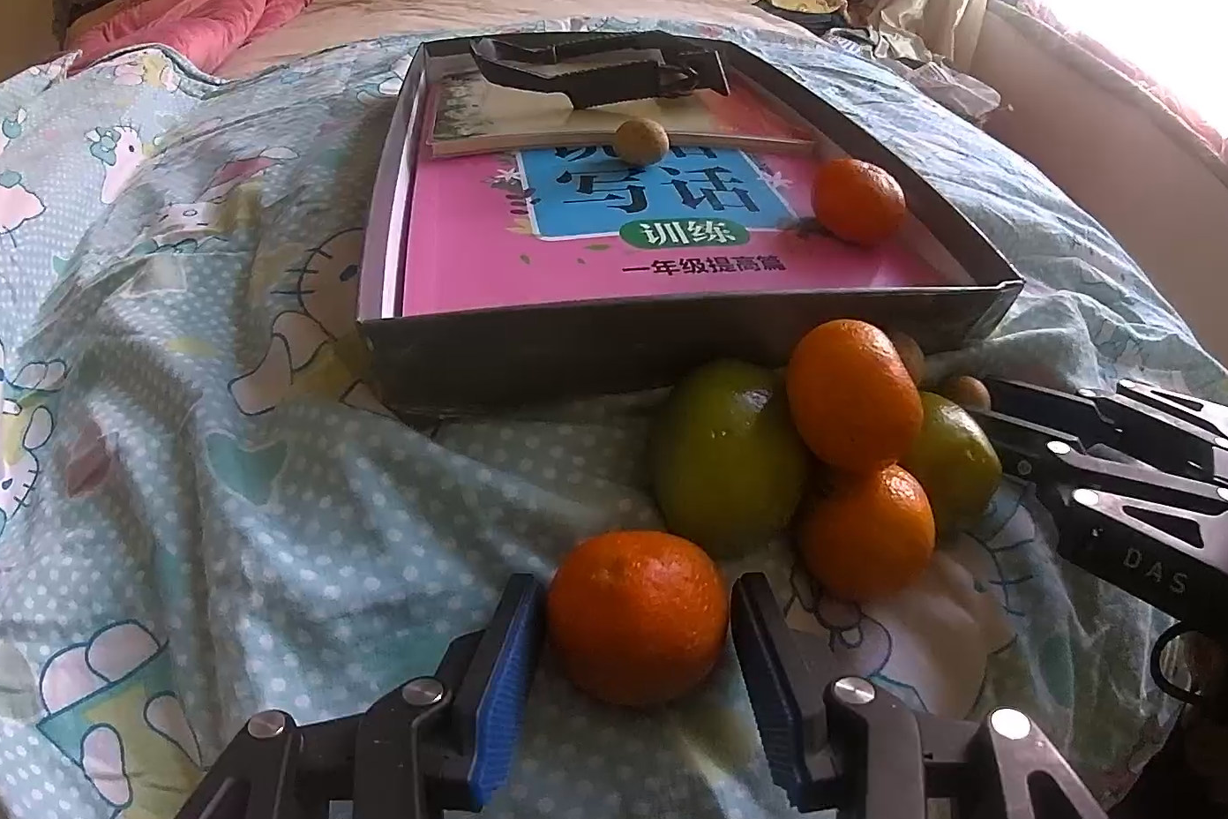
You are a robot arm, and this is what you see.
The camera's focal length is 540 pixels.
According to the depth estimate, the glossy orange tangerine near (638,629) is 4in from the camera.
